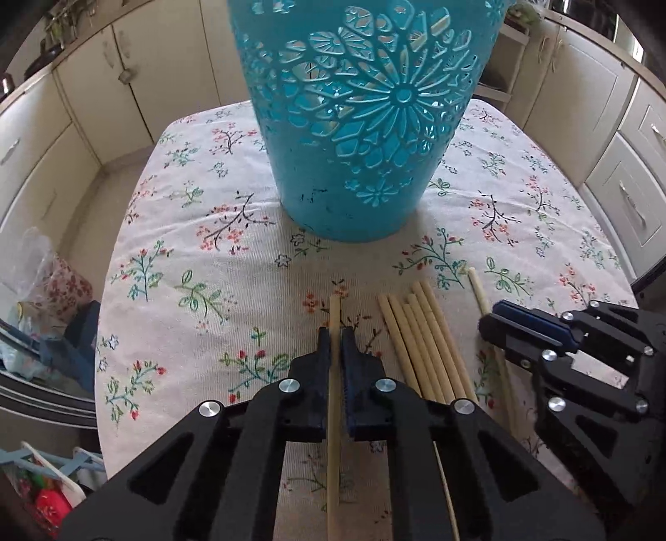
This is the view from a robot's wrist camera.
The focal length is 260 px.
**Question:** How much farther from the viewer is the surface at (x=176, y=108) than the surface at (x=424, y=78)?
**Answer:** 70 cm

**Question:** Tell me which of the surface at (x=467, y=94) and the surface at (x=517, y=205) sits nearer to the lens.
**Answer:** The surface at (x=467, y=94)

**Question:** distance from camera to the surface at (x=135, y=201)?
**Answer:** 18 cm

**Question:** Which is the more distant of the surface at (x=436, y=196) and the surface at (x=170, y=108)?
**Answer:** The surface at (x=170, y=108)

